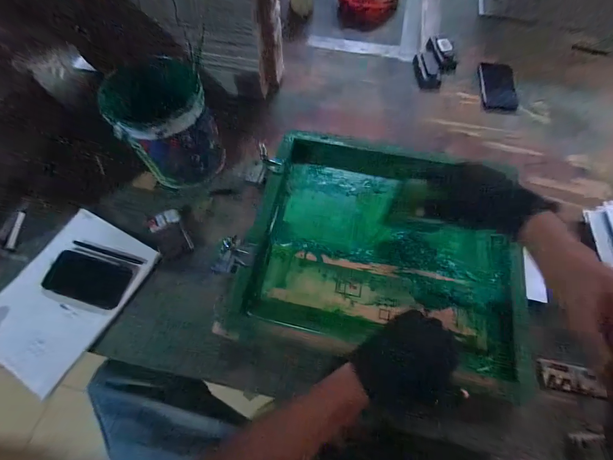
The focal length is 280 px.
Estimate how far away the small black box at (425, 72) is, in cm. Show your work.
Opposite edges: (420, 51), (432, 89)
Actual size ≈ 10.0 cm
Size in pixels = √((432 - 420)² + (89 - 51)²) = 40 px
Depth = focal length · actual size / size in pixels = 280 · 10.0 / 40 = 70.0 cm
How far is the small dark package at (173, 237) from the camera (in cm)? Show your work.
Opposite edges: (160, 212), (179, 256)
Actual size ≈ 8.7 cm
Size in pixels = √((179 - 160)² + (256 - 212)²) = 48 px
Depth = focal length · actual size / size in pixels = 280 · 8.7 / 48 = 50.8 cm
